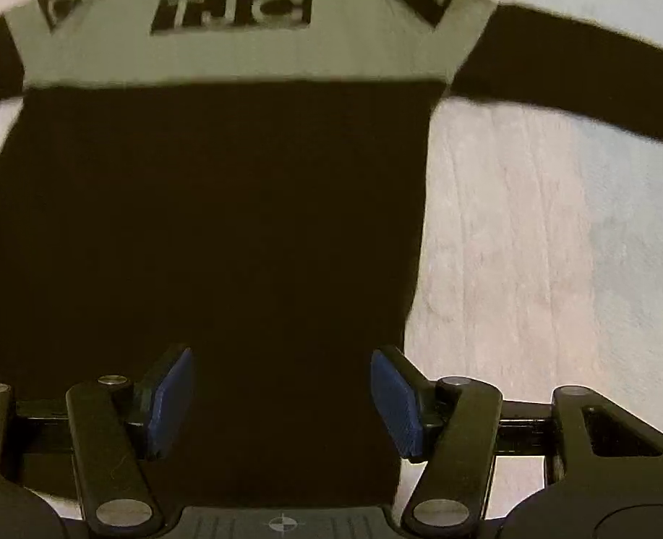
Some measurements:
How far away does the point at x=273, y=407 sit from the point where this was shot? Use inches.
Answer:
The point at x=273, y=407 sits about 13.9in away.
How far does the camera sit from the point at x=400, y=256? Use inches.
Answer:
It's 14.7in away.
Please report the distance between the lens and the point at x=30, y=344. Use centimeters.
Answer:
About 37.4cm.
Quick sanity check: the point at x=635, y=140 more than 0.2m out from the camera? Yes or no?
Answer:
Yes.
